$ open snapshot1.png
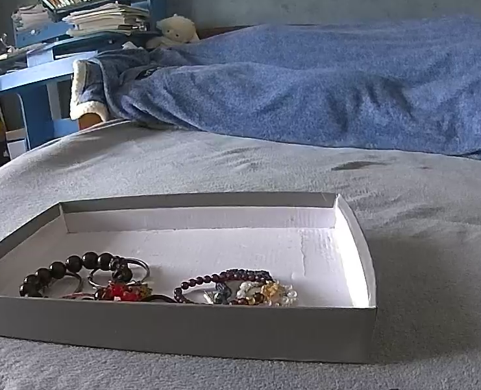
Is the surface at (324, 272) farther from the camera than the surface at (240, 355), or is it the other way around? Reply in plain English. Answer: the surface at (324, 272)
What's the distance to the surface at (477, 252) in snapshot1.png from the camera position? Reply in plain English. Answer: 33.7 centimeters or so.
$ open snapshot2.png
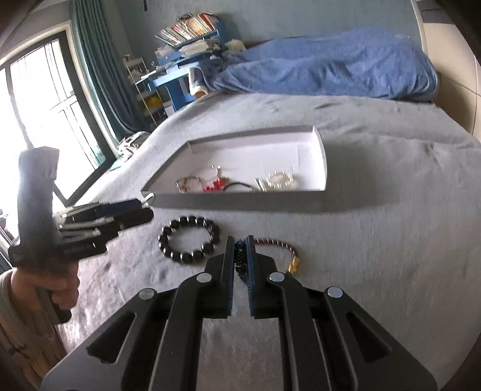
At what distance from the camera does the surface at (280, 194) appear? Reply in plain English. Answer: 20.7 centimeters or so.
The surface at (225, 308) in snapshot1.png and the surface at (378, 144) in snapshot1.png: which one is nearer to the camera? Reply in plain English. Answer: It looks like the surface at (225, 308) in snapshot1.png is nearer.
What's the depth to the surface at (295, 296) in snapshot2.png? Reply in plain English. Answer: The camera is 6.3 centimeters from the surface at (295, 296) in snapshot2.png.
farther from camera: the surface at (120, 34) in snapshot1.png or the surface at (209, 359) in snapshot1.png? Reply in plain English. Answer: The surface at (120, 34) in snapshot1.png, I'd say.
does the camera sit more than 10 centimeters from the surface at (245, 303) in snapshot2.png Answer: yes
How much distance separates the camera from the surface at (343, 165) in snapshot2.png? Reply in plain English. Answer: The depth is 26.9 centimeters.
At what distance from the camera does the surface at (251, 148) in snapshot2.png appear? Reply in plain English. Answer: Its depth is about 37.4 centimeters.
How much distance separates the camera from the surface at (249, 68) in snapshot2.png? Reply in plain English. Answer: Depth: 82.4 centimeters.
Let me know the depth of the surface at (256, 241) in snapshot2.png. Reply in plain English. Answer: 20.5 centimeters.
